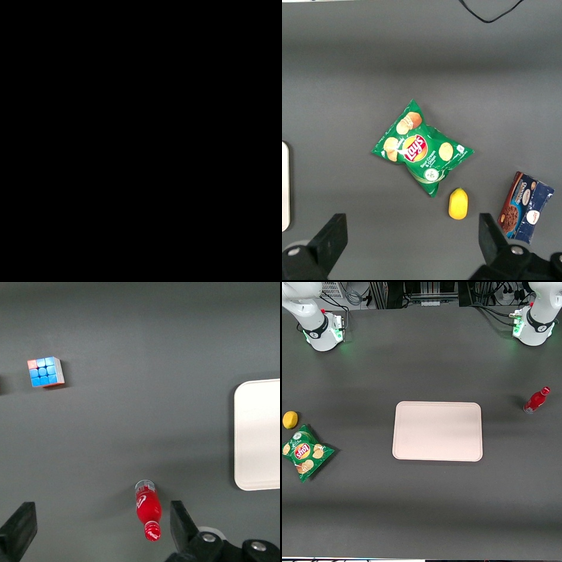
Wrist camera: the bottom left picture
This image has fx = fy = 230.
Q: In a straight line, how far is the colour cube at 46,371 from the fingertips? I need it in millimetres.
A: It's 387 millimetres.
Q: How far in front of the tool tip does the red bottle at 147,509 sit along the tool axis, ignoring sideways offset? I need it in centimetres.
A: It's 27.3 centimetres.
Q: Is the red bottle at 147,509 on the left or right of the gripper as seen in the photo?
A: Looks like right.
